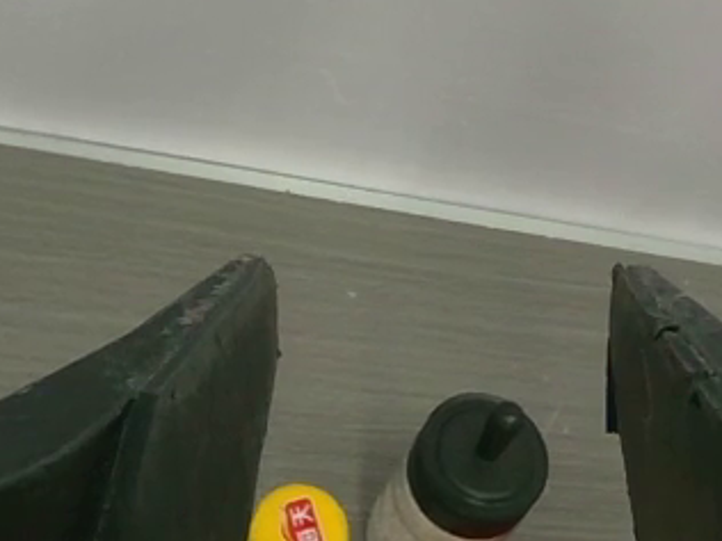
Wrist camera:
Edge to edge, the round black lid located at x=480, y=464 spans 60 mm.
